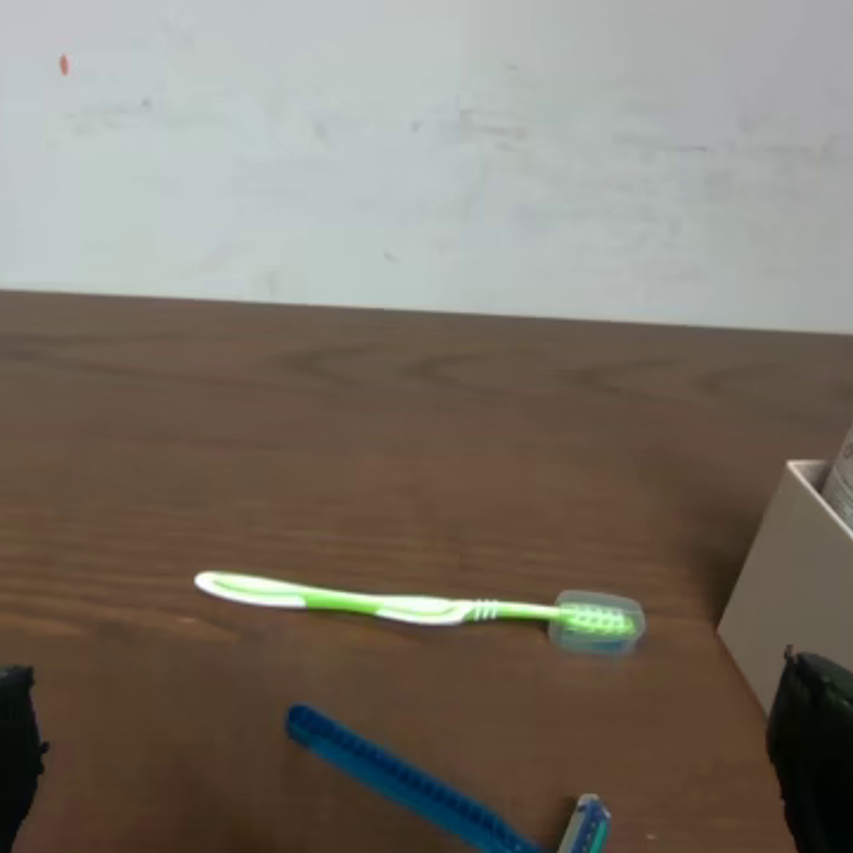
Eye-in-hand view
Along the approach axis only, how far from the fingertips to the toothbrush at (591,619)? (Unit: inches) 7.0
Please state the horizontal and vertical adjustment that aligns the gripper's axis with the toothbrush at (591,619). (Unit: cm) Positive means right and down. 8.3, 13.6
